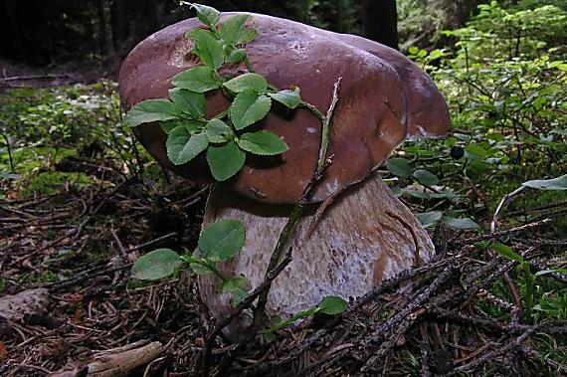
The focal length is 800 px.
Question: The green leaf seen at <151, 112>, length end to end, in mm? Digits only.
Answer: 27

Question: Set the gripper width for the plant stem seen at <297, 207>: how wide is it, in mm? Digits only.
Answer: 4

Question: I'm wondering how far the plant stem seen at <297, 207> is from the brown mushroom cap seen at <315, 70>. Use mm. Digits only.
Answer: 76

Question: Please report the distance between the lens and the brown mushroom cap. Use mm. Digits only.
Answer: 404

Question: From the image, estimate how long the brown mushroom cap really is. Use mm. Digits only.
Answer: 169

